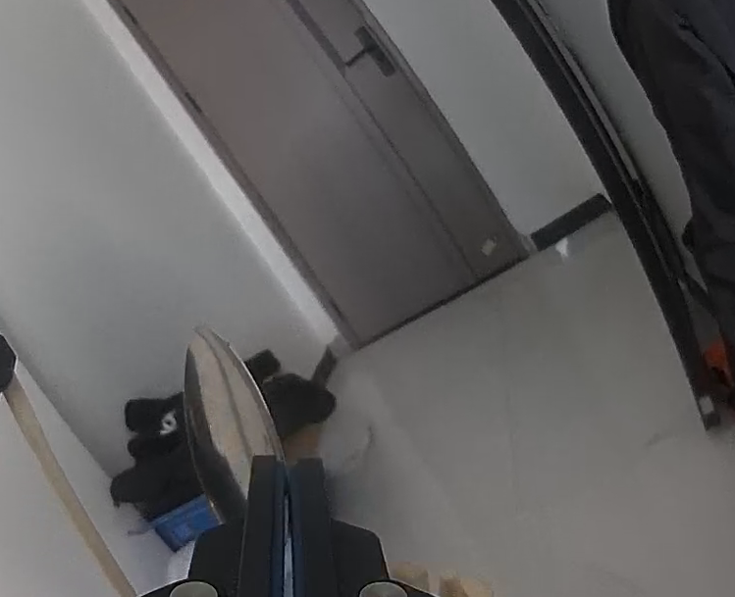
**Question:** Estimate the distance from the camera to the spot at pixel <41, 257>.
**Answer:** The depth is 1.35 m.

**Question:** Determine the distance from the spot at pixel <513, 74> to the spot at pixel <359, 401>.
**Answer:** About 1.32 m, straight-line.

**Question:** Can you tell me whether the spot at pixel <724, 447> or the spot at pixel <449, 233> is closer to the camera?
**Answer:** The spot at pixel <724, 447> is nearer the lens.

